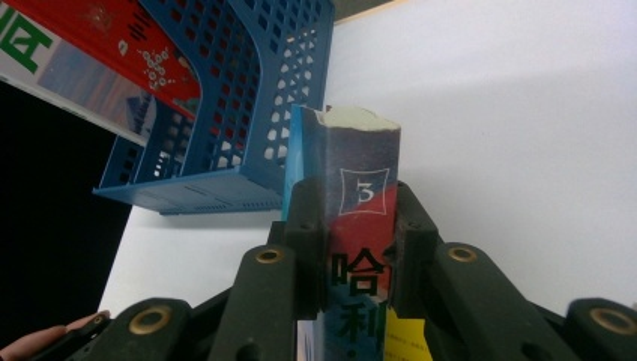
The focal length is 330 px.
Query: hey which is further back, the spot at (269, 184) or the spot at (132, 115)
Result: The spot at (132, 115).
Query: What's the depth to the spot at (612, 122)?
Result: 20.7 cm.
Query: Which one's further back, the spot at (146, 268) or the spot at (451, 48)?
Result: The spot at (146, 268).
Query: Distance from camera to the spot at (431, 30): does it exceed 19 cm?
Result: Yes.
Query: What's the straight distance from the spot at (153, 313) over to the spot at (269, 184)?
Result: 21.6 cm.
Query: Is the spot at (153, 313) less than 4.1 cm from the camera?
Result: No.
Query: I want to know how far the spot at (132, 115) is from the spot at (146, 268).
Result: 20.5 cm.
